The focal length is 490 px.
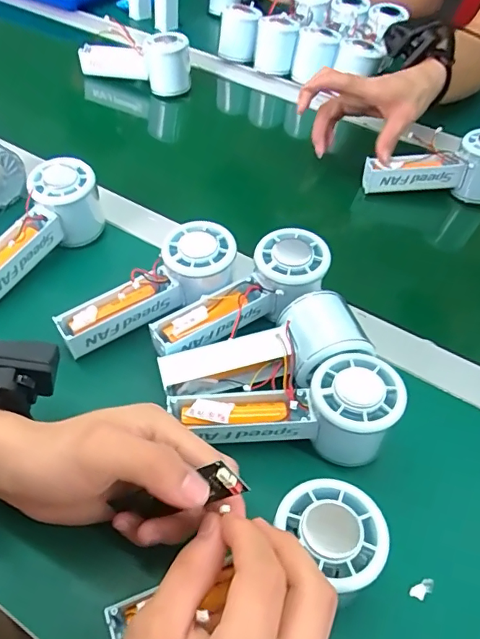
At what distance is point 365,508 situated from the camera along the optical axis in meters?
0.255

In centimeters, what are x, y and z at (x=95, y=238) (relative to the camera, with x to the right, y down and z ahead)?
(-14.1, -7.5, 47.3)

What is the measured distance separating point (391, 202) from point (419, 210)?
0.035 metres

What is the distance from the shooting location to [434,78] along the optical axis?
22.32 inches

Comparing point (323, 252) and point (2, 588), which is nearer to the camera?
point (2, 588)

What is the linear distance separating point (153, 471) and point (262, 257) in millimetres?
212

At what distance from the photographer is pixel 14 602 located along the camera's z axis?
0.260 m

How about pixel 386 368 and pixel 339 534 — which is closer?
pixel 339 534

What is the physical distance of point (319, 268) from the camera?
37.9cm

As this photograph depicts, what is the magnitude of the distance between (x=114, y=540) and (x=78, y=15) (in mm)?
838

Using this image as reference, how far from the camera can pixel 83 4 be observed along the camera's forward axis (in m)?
0.847

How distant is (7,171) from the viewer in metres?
0.472

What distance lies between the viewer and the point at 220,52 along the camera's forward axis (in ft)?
2.546

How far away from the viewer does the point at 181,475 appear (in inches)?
8.84

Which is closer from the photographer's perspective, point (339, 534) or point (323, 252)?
point (339, 534)

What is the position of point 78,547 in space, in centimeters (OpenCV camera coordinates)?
(-9.9, 14.1, 28.2)

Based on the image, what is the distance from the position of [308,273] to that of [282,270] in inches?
0.77

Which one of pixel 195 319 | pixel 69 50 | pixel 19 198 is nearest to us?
pixel 195 319

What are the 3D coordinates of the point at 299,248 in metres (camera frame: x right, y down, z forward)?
(0.045, -0.053, 0.396)

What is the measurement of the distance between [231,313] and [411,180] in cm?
29.5

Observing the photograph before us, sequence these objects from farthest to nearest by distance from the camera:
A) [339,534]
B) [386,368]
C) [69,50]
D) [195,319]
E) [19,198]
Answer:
[69,50] → [19,198] → [195,319] → [386,368] → [339,534]

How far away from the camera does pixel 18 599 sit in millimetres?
261

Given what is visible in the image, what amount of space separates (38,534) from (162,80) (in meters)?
0.595
